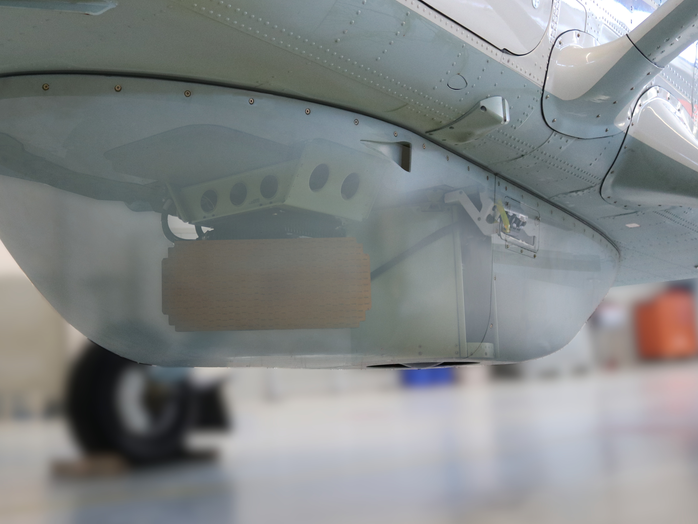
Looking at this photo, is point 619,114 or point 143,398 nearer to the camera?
point 619,114

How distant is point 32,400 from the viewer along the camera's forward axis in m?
4.74

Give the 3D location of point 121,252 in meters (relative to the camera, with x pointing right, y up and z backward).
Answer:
(-0.62, 0.03, -1.66)

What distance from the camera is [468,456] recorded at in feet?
21.4

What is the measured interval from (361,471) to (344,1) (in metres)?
5.20

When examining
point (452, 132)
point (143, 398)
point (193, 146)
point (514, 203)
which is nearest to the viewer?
point (193, 146)

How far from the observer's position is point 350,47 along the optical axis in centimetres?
148

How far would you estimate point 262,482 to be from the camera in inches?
215

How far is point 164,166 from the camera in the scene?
5.19 ft

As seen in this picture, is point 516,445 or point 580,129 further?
point 516,445

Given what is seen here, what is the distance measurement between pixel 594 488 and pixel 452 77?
463cm

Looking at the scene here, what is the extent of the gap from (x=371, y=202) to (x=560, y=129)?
69 cm

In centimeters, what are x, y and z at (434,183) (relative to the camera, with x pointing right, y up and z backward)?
(26, 25, -203)

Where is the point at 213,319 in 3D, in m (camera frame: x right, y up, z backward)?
(-0.38, -0.16, -1.72)

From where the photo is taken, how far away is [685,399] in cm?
773

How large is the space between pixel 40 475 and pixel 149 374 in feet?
4.42

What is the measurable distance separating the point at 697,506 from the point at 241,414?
392cm

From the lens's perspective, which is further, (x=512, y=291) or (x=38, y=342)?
(x=38, y=342)

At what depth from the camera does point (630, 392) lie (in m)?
8.17

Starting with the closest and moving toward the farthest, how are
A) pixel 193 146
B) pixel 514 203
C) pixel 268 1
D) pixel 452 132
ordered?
1. pixel 268 1
2. pixel 193 146
3. pixel 452 132
4. pixel 514 203

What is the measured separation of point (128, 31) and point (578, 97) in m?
1.39

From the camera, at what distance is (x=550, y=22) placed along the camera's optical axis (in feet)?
6.41

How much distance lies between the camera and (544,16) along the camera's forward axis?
193cm
